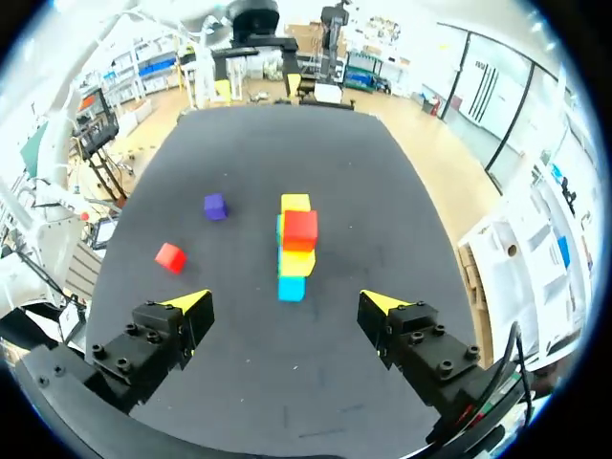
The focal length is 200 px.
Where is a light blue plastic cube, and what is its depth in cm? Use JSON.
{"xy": [292, 287], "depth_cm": 23.2}
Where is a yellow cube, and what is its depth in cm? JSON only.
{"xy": [290, 201], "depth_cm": 23.2}
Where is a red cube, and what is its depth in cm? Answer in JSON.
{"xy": [300, 231], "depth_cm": 17.6}
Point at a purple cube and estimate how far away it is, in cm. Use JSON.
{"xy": [215, 209], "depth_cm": 29.9}
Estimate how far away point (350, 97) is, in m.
2.782
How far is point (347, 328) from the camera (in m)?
0.233
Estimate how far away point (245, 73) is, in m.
3.000
